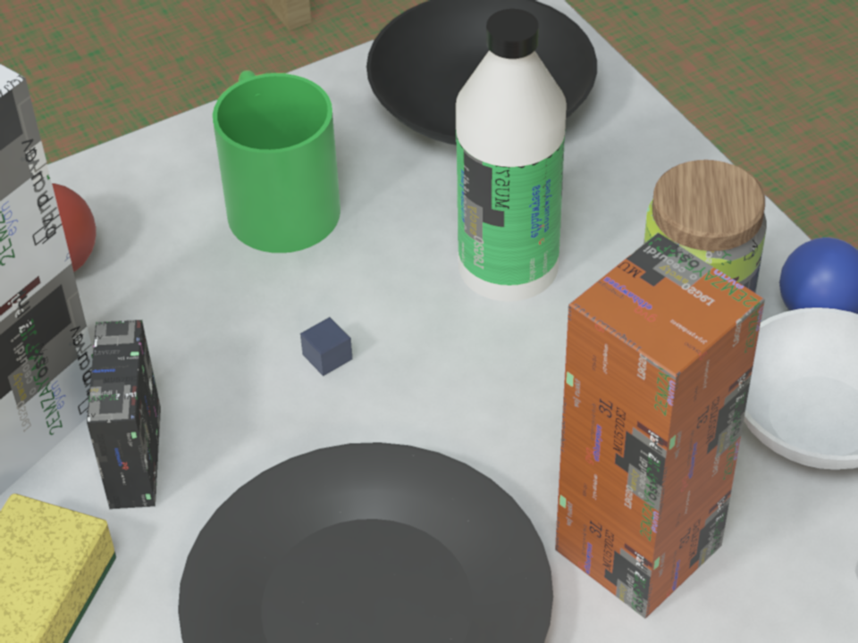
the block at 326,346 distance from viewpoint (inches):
43
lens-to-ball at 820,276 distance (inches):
43
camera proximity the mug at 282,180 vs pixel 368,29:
mug at 282,180
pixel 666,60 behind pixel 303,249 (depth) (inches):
59
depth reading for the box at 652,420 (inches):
34
